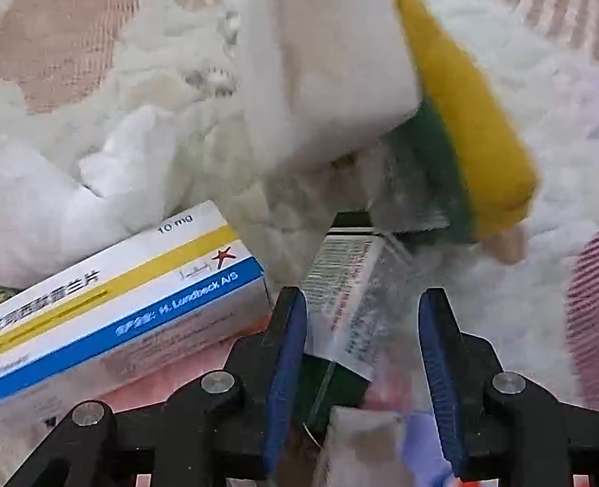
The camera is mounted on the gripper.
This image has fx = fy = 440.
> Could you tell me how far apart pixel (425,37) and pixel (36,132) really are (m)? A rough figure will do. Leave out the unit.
0.18
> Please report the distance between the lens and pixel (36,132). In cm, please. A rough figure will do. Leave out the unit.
18
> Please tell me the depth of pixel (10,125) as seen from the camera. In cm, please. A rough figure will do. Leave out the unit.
18
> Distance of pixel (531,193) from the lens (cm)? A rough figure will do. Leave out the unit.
11
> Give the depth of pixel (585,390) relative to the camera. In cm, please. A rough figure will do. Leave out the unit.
14
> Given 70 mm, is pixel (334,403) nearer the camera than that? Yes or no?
No.
